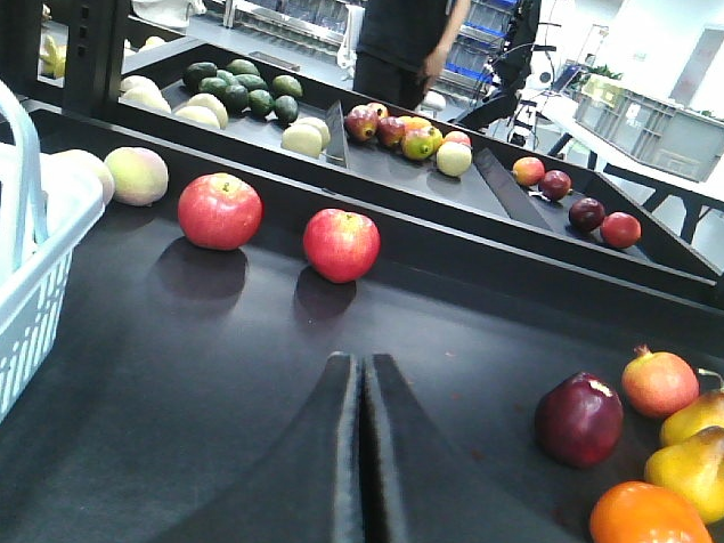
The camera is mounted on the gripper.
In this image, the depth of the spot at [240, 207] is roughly 0.67m.
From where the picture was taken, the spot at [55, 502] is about 0.36m away.
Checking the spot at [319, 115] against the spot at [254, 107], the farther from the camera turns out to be the spot at [319, 115].
